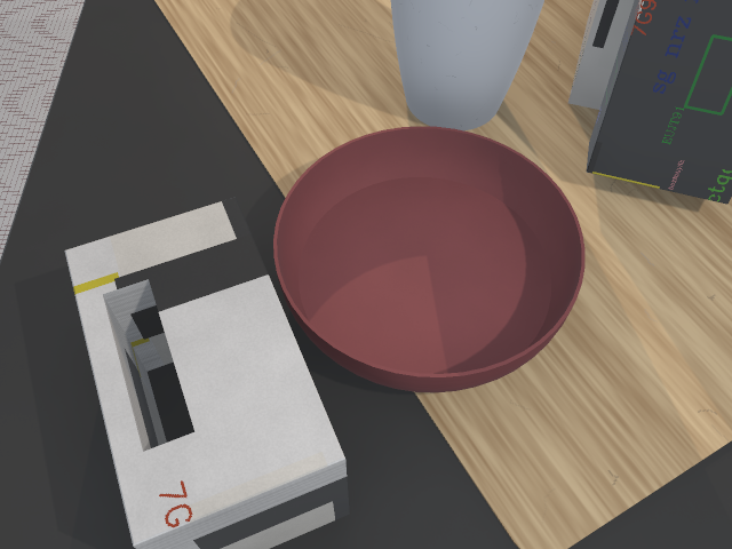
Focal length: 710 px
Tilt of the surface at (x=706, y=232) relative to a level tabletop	0 degrees
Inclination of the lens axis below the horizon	56 degrees
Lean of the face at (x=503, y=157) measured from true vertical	3 degrees
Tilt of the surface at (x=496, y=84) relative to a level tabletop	80 degrees
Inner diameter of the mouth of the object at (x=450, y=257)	13 cm
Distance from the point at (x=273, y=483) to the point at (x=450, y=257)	15 cm
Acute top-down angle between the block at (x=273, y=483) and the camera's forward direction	23 degrees
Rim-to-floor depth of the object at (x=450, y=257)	3 cm
